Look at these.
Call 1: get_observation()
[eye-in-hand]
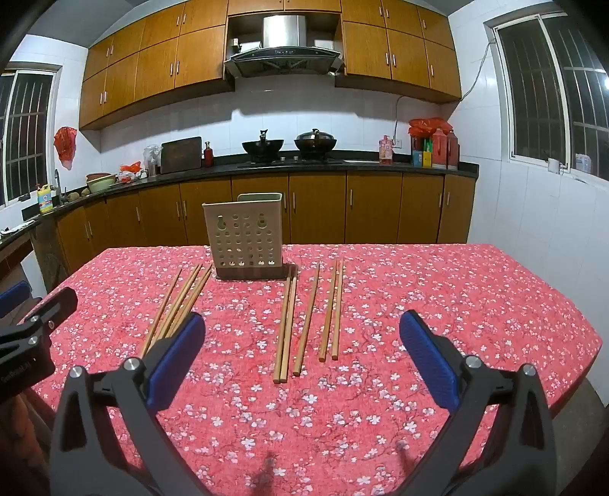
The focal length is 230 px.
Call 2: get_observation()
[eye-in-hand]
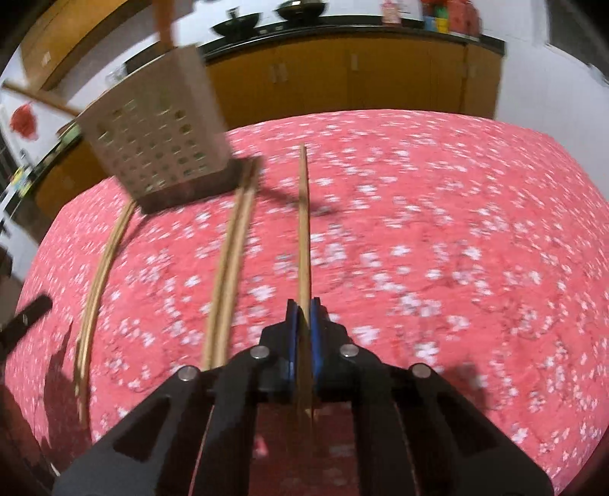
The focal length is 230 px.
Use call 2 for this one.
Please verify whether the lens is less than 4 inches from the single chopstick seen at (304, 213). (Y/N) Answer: N.
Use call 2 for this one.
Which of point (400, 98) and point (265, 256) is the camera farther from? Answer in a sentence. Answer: That's point (400, 98).
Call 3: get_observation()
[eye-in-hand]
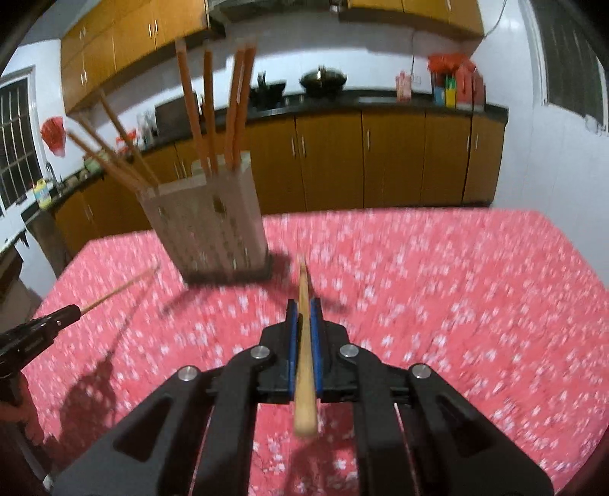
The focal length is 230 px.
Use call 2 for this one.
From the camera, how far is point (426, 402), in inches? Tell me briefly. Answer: Estimated at 1.9 inches.
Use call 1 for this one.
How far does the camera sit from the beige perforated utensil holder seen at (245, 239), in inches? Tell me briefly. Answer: 15.5 inches from the camera.
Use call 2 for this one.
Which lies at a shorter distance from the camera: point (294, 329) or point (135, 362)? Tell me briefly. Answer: point (294, 329)
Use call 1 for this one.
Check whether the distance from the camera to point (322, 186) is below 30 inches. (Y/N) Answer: N.
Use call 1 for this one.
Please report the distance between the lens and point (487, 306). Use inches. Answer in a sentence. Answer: The camera is 12.1 inches from point (487, 306).
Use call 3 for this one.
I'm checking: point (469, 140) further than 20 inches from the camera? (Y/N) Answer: Y.
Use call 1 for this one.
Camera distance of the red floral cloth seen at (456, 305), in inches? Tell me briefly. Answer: Somewhere near 12.7 inches.
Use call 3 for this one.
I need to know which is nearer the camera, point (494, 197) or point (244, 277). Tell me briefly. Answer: Point (244, 277), I think.
